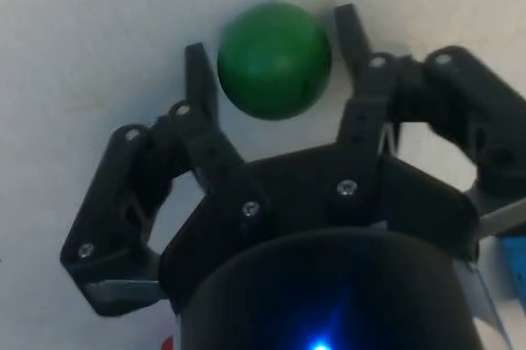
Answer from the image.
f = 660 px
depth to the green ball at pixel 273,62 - 23.7 cm
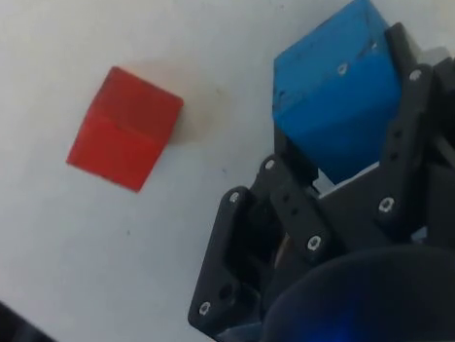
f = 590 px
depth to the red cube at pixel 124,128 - 34.7 cm
